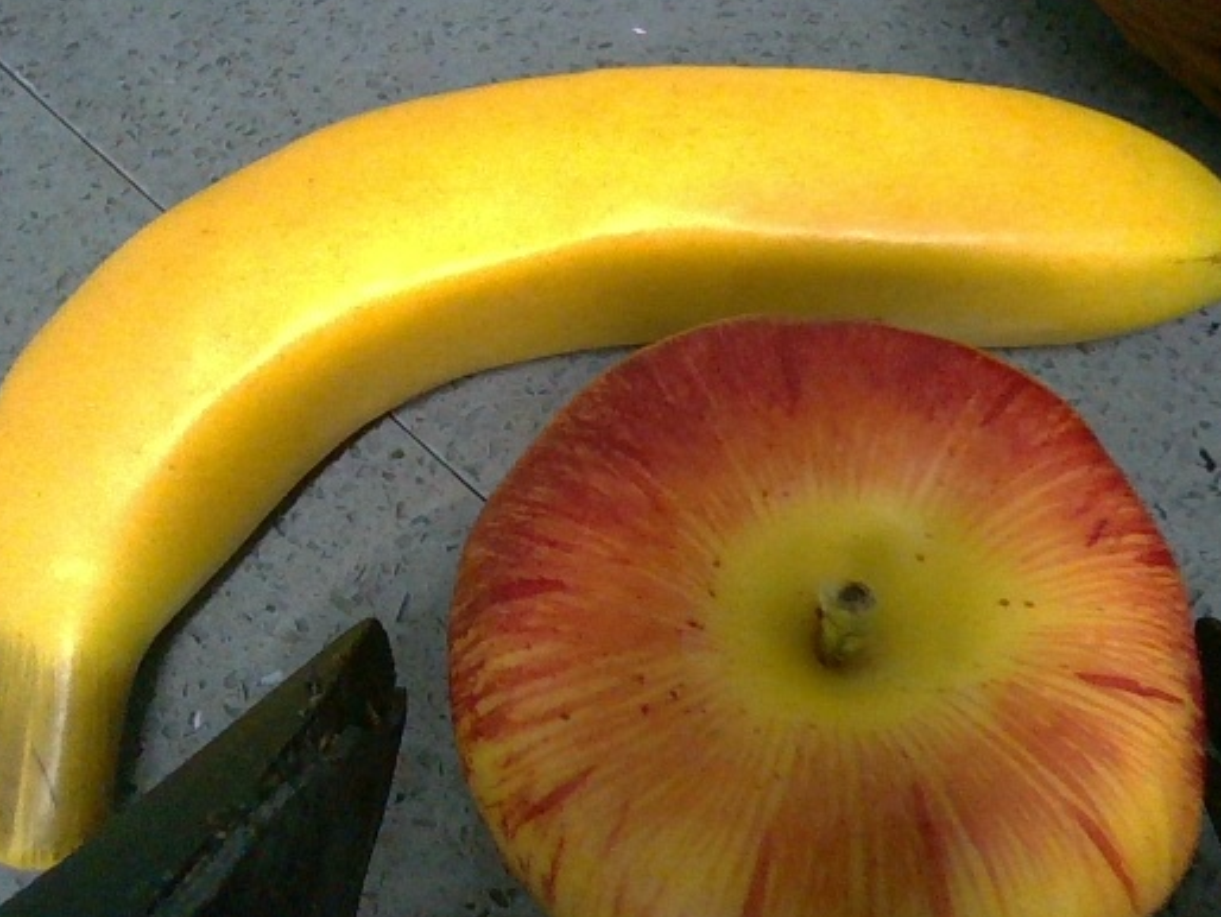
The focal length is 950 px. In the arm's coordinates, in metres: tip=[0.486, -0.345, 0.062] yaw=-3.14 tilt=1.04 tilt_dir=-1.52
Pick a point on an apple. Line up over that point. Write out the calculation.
Apple: at (830, 659)
Going straight down, the gripper lands at: (769, 635)
Gap right in the image ~ 0.004 m
Gap up in the image ~ -0.010 m
Image right, in the arm's axes = (cos(yaw), sin(yaw)) = (cos(-3.14), sin(-3.14)) = (-1.000, -0.002)
Image up, in the arm's axes = (-sin(yaw), cos(yaw)) = (0.002, -1.000)
Move = gap right * image right + gap up * image up = 0.004 * (-1.000, -0.002) + (-0.010) * (0.002, -1.000) = (-0.004, 0.010) m
New position = tip + move = (0.486, -0.345) + (-0.004, 0.010) = (0.482, -0.335) m
Distance to move = sqrt((-0.004)**2 + 0.010**2) = 0.011 m
Lined up before the move (within 0.02 m)? 0.011 < 0.02, so yes
